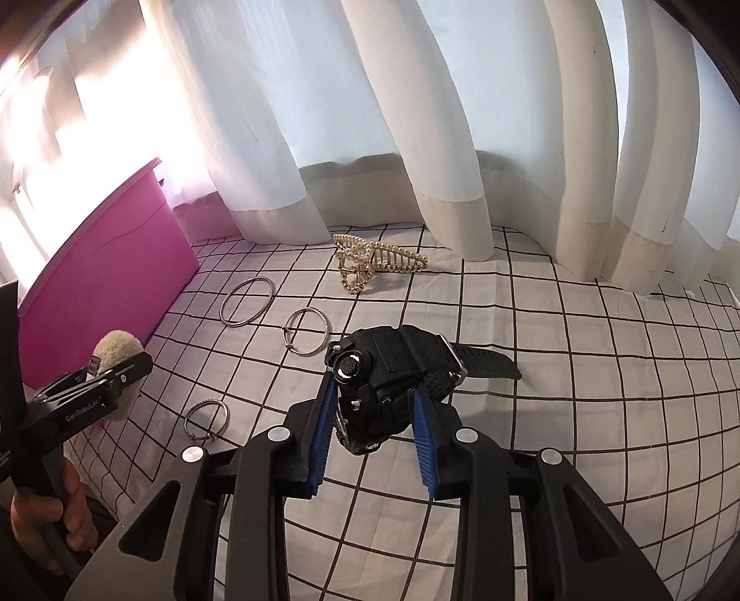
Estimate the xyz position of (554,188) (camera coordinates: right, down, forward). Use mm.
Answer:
(160, -111, 194)

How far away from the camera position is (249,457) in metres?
0.065

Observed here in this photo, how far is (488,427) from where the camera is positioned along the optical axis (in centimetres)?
16.7

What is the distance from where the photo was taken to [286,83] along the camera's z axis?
22.5 cm

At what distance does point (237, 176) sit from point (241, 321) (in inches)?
6.44

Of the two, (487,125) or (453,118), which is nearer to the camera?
(453,118)

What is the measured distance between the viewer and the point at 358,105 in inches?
9.21

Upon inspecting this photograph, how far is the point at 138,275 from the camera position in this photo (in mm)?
274

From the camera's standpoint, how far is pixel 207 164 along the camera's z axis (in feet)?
0.896

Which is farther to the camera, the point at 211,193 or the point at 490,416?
the point at 211,193

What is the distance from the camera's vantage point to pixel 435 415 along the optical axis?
90 mm

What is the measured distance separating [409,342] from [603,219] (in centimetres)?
19.9

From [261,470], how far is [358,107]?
0.309 metres

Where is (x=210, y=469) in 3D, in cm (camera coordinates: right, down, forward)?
(-4.5, 4.3, 6.2)

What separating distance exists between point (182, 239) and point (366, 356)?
37.3cm

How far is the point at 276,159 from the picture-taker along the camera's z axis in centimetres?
24.9

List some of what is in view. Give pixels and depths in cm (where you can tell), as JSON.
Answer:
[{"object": "checked sheet", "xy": [578, 370], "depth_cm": 17.2}, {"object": "black watch", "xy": [393, 370], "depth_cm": 11.7}, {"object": "pink box", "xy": [107, 273]}]

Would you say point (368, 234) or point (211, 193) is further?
point (211, 193)
